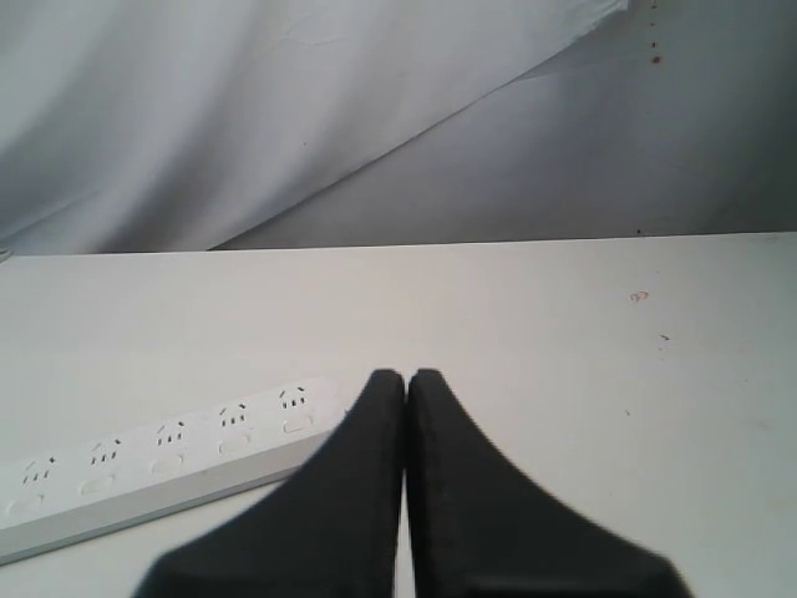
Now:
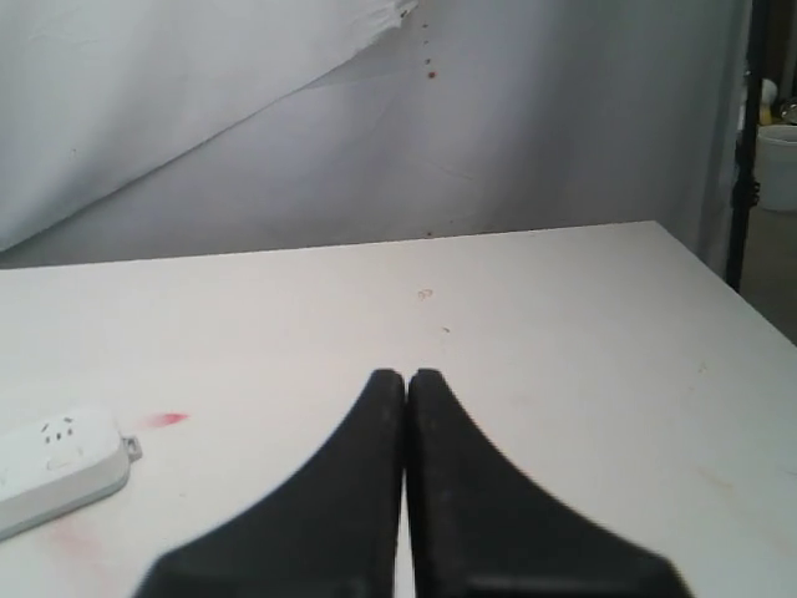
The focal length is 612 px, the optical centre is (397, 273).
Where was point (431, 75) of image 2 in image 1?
[655, 60]
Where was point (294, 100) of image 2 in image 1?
[506, 92]
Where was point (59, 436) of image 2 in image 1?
[293, 403]
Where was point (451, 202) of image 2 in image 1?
[670, 197]
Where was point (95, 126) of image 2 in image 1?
[323, 122]
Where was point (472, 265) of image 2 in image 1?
[697, 270]
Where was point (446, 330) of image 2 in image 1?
[665, 339]
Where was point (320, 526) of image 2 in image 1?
on the gripper
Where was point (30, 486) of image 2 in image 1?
[271, 444]
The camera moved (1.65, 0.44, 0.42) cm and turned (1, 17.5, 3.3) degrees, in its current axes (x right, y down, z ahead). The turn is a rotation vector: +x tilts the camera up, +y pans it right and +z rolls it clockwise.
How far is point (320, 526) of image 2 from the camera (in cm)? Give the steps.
In image 1: it moves with the camera, so can't triangulate
Estimated depth: about 6.3 cm
